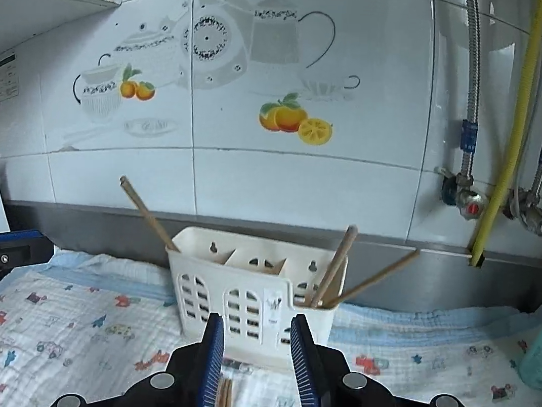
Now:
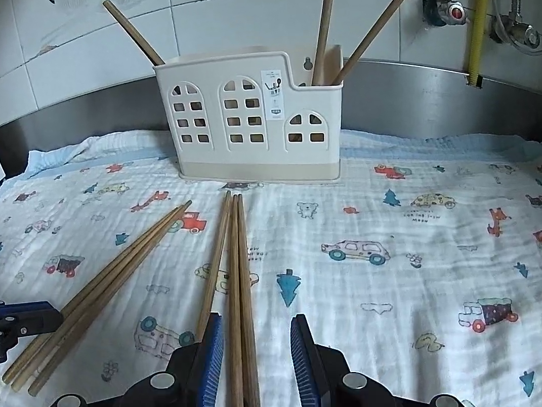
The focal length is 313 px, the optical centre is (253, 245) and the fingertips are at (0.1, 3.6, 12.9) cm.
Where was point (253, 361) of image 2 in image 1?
out of view
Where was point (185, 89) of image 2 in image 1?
[194, 280]
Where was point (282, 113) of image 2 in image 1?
[278, 323]
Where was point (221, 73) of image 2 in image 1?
[228, 281]
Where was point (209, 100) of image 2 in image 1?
[215, 297]
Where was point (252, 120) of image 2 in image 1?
[251, 322]
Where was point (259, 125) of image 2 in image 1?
[256, 327]
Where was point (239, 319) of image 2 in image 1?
out of view
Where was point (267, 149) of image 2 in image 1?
[260, 344]
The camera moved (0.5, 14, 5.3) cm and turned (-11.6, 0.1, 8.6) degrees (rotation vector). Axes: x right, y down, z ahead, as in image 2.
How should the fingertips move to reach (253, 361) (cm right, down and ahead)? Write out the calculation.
Same point in image 1: out of view, so can't triangulate
Depth by eye ≈ 17.8 cm
Right of the camera ≈ 0.0 cm
Down from the camera ≈ 6.9 cm
From the fingertips = (right, down, depth) − fingertips = (0.0, 6.9, 17.8) − (0.1, 3.6, 12.9) = (-0.1, 3.3, 4.9) cm
If I closed now, would that point be between the fingertips? no
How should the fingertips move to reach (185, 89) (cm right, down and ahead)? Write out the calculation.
Same point in image 1: (194, 280)
Lens distortion: too large to triangulate
Depth by eye ≈ 29.0 cm
Right of the camera ≈ -7.0 cm
Down from the camera ≈ -16.1 cm
From the fingertips = (right, down, depth) − fingertips = (-7.0, -16.1, 29.0) − (0.1, 3.6, 12.9) = (-7.1, -19.7, 16.1) cm
If I closed now, would that point be between the fingertips? no
